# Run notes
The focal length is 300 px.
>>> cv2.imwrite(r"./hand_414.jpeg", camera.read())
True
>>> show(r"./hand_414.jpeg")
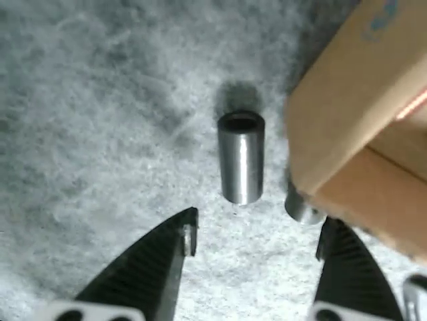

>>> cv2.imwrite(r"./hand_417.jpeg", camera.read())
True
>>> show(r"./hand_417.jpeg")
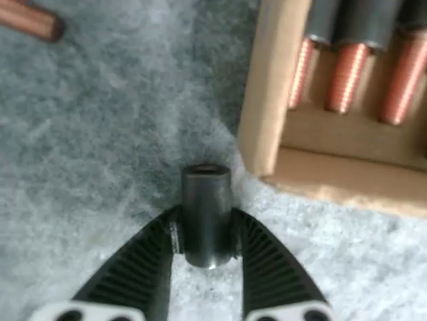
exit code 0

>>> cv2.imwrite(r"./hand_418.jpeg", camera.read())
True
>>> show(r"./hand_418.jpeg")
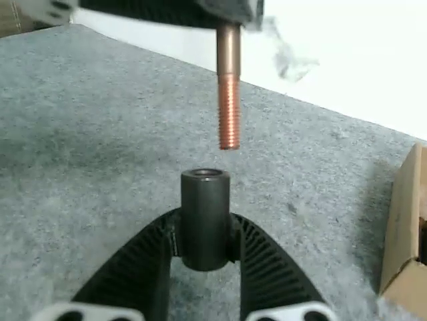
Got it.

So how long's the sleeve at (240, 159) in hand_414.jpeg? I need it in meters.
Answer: ~0.040m.
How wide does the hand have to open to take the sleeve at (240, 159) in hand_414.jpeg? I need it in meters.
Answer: ~0.018m.
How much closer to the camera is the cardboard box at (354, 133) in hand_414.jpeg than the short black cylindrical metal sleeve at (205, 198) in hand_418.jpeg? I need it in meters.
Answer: 0.044m.
